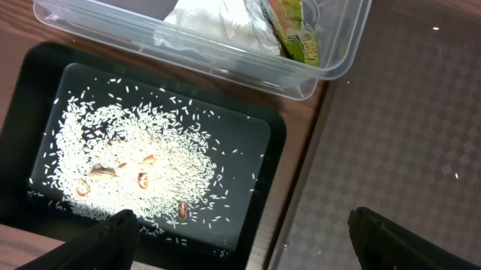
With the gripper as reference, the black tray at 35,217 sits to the left.
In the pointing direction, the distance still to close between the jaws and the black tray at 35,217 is 13.1 centimeters.
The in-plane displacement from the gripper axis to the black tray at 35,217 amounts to 23.2 centimeters to the left and 13.0 centimeters down.
